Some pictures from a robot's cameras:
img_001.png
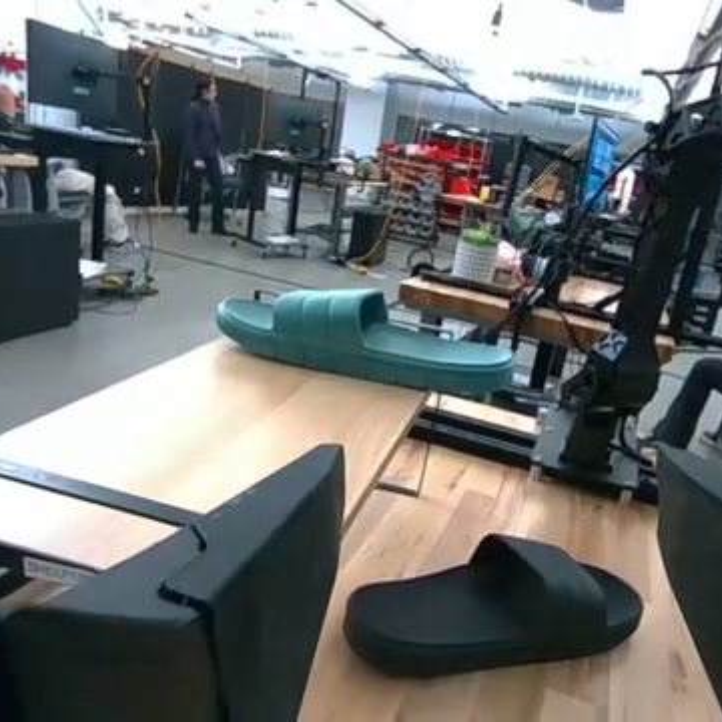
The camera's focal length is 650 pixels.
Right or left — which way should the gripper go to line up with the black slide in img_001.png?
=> Right.
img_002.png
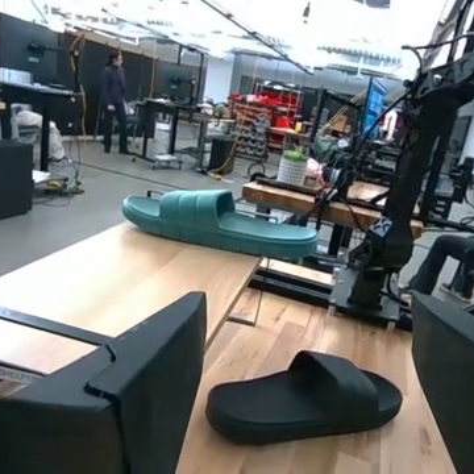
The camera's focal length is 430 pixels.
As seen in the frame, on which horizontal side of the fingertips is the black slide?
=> Right.
